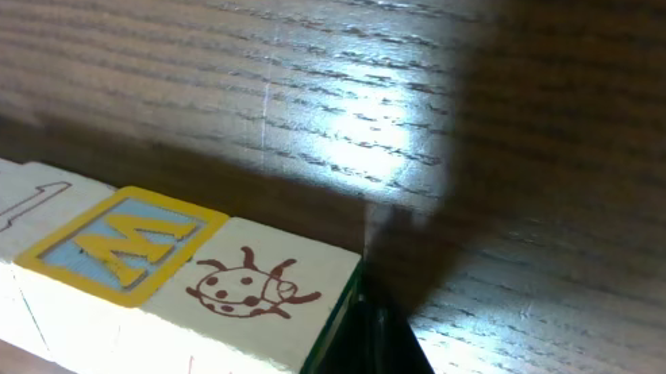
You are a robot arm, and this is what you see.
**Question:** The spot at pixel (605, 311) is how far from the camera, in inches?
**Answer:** The spot at pixel (605, 311) sits about 2.9 inches away.

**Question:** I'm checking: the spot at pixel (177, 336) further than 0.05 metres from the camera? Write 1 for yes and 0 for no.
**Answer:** 1

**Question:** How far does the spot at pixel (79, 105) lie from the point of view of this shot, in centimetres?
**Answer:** Somewhere near 10.0 centimetres.

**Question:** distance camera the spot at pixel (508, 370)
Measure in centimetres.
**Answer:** The spot at pixel (508, 370) sits about 9.0 centimetres away.

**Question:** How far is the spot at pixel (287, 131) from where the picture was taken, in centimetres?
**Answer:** Roughly 8.1 centimetres.

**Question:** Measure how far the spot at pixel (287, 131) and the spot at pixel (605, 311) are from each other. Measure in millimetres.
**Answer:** Best guess: 65 millimetres.

